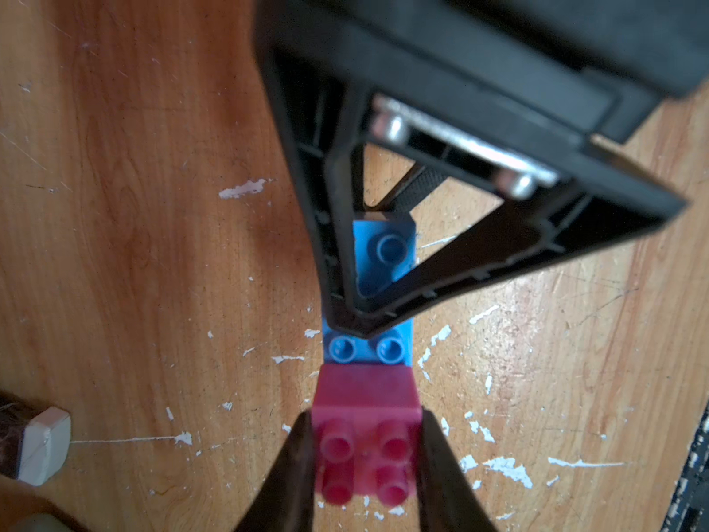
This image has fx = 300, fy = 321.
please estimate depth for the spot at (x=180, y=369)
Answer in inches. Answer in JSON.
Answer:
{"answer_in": 8.1}
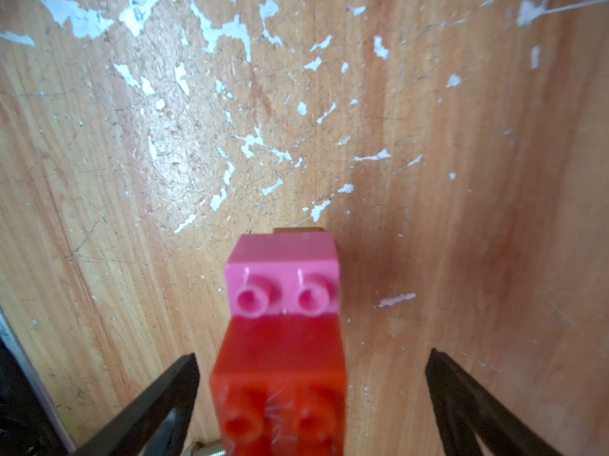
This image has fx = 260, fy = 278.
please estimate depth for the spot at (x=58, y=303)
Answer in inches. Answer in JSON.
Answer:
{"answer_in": 7.8}
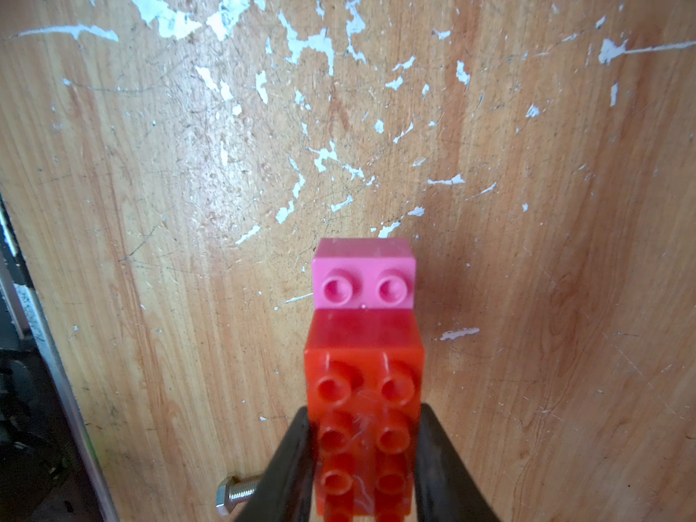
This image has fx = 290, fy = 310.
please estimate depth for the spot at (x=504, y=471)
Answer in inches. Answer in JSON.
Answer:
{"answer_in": 9.5}
